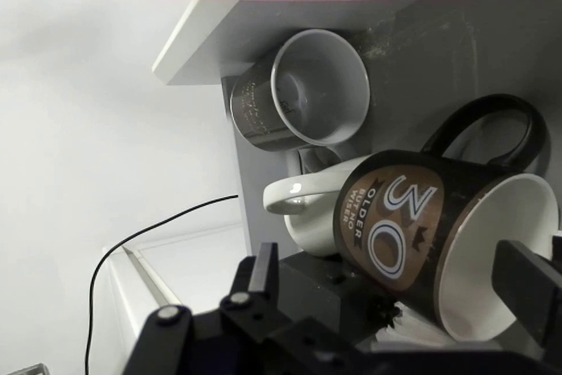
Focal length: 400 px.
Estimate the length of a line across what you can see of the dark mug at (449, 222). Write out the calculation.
Actual span ≈ 12.1 cm
Endpoints: (397, 297), (531, 106)
Span in the image = √((531 − 397)² + (297 − 106)²) = 233 px
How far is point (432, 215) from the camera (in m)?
0.184
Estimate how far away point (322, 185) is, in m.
0.277
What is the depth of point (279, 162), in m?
0.448
